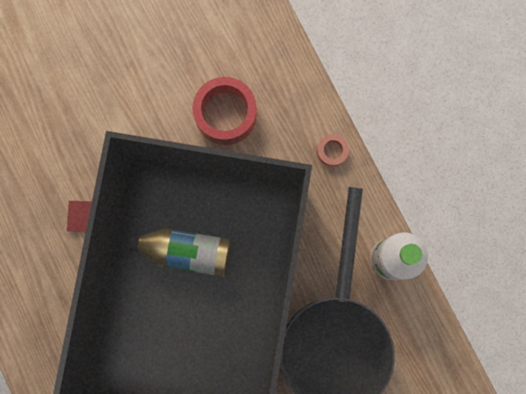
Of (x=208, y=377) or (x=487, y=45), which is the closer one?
(x=208, y=377)

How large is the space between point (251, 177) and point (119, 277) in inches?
10.61

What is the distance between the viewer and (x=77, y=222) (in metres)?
1.185

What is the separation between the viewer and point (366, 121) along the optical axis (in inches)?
85.75

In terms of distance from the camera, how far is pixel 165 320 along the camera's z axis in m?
1.172

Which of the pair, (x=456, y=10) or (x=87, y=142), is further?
(x=456, y=10)

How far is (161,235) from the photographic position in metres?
1.134

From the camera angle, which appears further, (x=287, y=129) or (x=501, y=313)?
(x=501, y=313)

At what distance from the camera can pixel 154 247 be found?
1.130m

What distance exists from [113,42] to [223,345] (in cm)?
54.2

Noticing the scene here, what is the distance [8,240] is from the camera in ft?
3.906

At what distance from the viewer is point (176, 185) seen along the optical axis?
1.200 m

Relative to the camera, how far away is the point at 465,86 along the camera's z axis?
219.3 centimetres

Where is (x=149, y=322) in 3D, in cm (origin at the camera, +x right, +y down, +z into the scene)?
(-18.4, 20.3, 117.1)

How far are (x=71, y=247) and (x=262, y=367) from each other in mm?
367

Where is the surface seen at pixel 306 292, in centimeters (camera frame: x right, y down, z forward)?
(7.2, 15.6, 118.1)

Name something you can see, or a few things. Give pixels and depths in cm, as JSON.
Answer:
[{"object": "pot", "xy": [339, 333], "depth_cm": 116.9}]

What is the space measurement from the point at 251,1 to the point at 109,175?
15.95 inches
